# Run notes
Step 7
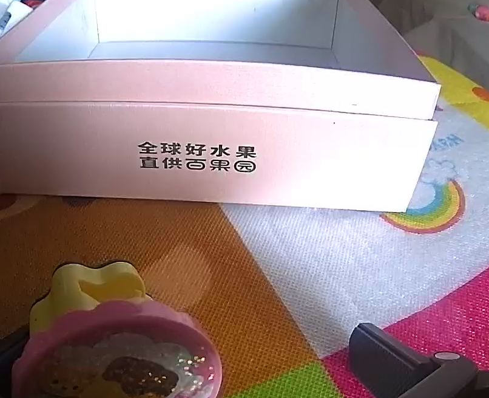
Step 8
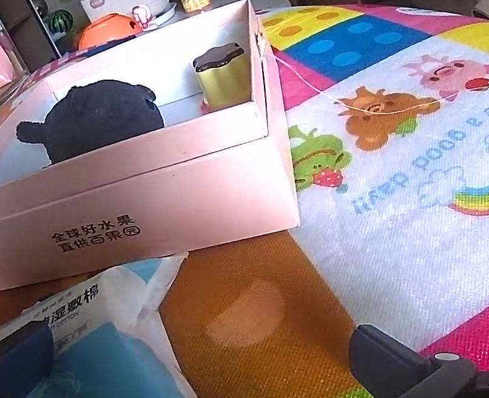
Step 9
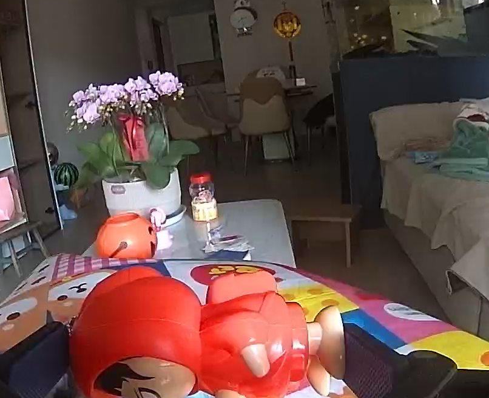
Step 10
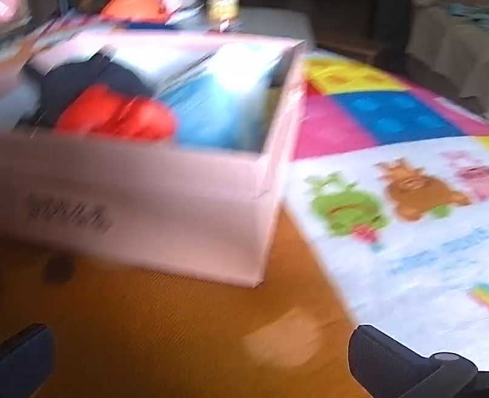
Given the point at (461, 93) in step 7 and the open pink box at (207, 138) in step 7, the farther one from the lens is the point at (461, 93) in step 7.
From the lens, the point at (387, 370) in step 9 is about 3.7 inches away.
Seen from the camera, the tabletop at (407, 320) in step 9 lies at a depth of 19.4 inches.
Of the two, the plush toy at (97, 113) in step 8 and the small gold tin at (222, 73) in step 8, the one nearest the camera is the plush toy.
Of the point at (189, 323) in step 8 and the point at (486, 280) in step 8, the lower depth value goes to the point at (486, 280) in step 8.
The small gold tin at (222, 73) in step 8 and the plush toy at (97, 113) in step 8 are 3.7 inches apart.
